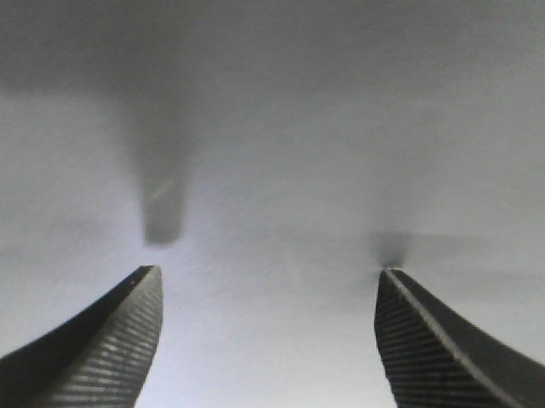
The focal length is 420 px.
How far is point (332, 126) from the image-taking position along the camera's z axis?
0.317ft

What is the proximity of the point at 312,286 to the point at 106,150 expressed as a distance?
0.076m

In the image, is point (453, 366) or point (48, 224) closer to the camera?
point (453, 366)

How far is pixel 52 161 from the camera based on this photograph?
103 millimetres

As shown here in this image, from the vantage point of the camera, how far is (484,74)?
0.290 feet

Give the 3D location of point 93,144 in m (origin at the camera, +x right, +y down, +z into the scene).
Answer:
(-0.042, -0.011, 0.100)

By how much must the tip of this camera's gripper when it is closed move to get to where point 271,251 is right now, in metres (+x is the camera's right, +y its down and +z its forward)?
(0.000, -0.012, 0.004)

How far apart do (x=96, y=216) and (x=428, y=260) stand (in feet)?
0.318

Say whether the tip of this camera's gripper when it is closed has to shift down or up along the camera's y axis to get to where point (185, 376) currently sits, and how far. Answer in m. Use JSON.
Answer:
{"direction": "down", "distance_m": 0.048}

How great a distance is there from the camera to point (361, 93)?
0.300ft

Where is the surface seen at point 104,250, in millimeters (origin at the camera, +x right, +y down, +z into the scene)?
(-49, 18, 125)

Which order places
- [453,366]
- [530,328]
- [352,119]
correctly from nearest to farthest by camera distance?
[453,366] → [352,119] → [530,328]

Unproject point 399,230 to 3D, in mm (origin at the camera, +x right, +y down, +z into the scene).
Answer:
(37, 11, 119)

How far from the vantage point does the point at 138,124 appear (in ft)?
0.316

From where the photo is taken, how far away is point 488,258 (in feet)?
0.417

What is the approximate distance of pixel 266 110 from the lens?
9.4 cm

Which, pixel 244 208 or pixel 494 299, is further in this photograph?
pixel 494 299

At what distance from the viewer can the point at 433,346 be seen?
0.084 meters

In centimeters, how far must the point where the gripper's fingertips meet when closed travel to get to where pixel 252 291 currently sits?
2.0

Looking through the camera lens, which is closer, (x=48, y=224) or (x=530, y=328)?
(x=48, y=224)

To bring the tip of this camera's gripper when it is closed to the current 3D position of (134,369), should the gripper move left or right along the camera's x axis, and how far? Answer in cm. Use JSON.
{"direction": "left", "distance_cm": 3.1}

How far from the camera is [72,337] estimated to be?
78 millimetres

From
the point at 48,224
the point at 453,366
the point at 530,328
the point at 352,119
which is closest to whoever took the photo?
the point at 453,366

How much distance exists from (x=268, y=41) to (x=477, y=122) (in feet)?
0.168

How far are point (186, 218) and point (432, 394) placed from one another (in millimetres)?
72

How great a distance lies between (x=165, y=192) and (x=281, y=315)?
0.220 feet
